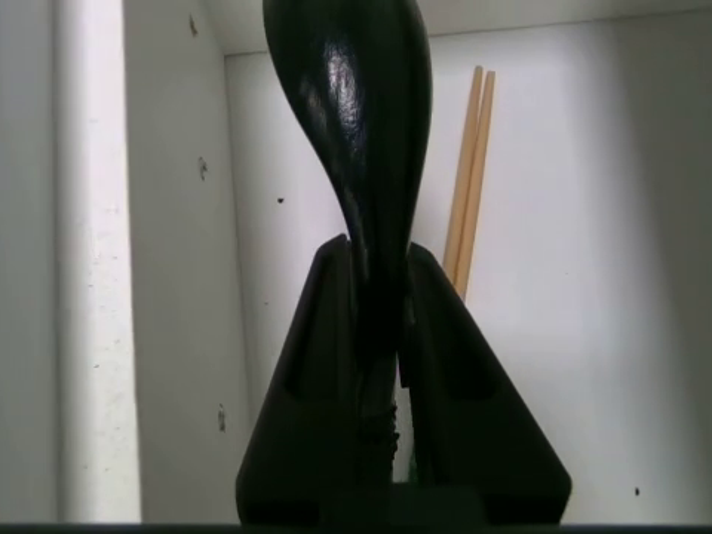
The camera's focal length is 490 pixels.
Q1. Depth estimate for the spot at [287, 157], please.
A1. 25.1 centimeters

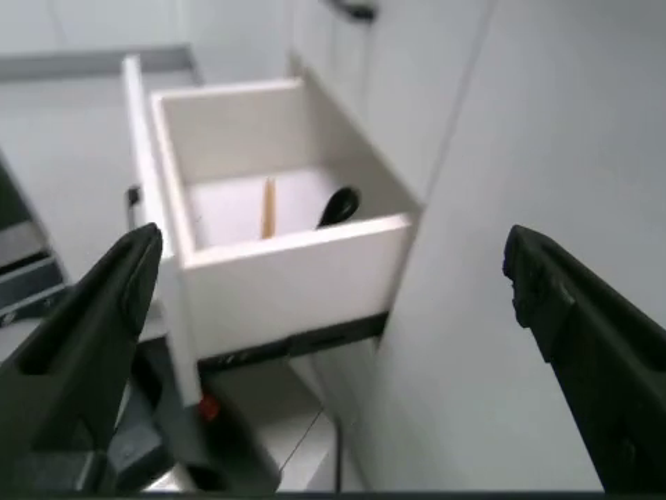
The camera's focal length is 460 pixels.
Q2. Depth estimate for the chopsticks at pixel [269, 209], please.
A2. 61.7 centimeters

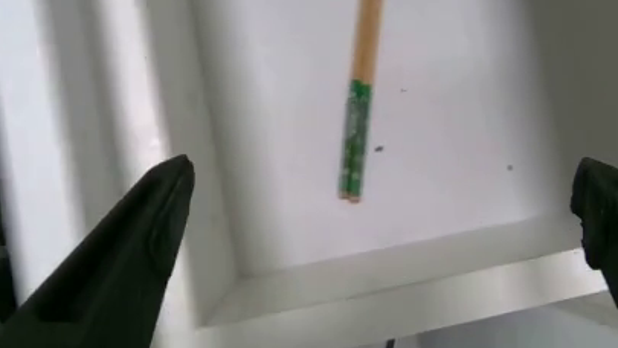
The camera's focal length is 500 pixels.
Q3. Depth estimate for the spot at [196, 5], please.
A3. 32.0 centimeters

